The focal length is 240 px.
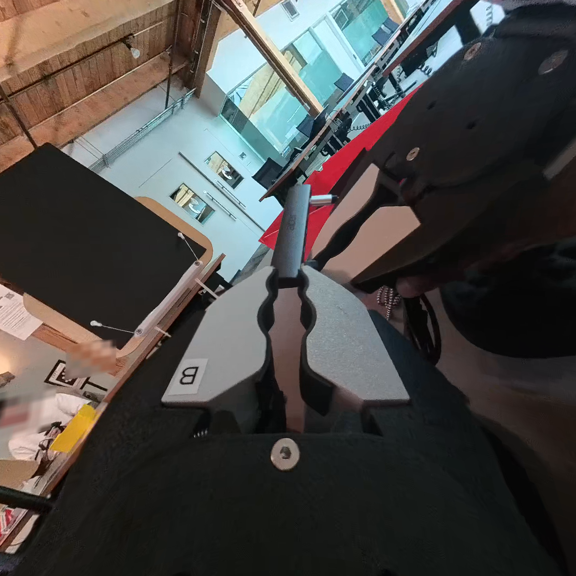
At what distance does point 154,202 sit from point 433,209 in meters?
0.657

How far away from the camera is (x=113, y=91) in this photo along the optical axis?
147.84 inches

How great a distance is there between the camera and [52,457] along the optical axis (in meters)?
1.656

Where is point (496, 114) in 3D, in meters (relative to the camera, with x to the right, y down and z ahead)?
(0.069, -0.057, 0.080)

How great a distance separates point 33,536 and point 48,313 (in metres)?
1.713

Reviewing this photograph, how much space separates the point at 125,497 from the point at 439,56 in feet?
16.136

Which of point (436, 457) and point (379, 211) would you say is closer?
point (436, 457)

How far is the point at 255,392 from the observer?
0.075 metres

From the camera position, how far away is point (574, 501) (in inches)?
3.87

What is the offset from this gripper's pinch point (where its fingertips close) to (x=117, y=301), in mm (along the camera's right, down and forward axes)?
(-362, 34, 359)

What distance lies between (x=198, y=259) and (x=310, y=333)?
556mm

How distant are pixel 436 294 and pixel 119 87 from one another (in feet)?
18.133

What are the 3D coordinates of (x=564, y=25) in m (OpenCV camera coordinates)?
(0.080, -0.076, 0.070)

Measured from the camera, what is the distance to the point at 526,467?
0.371 feet

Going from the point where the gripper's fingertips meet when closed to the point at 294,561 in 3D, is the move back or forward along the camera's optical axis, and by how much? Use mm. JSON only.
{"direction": "back", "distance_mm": 119}

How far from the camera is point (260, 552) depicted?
0.038 metres

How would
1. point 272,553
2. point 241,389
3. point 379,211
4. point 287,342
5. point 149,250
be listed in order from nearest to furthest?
point 272,553 < point 241,389 < point 379,211 < point 287,342 < point 149,250

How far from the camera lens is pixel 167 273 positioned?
0.558m

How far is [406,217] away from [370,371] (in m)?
0.068

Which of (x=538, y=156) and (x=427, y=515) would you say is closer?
(x=427, y=515)

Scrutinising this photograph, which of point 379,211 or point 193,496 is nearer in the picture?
point 193,496

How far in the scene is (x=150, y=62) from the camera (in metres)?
4.093

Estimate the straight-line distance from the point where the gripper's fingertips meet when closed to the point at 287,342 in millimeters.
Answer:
216

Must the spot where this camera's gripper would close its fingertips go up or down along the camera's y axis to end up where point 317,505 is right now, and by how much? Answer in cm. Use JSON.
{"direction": "down", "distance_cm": 4.3}

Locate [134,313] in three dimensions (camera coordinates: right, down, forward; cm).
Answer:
(-32.8, 5.6, 51.7)

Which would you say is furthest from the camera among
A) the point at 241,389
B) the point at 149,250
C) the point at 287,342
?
the point at 149,250
